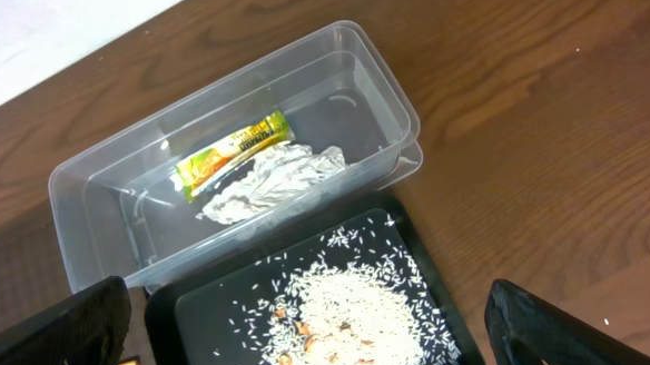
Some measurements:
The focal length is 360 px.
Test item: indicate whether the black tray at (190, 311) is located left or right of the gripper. left
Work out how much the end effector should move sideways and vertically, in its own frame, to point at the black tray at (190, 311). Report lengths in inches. 4.7 in left, 8.3 in down
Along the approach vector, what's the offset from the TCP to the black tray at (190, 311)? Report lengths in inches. 8.3 in
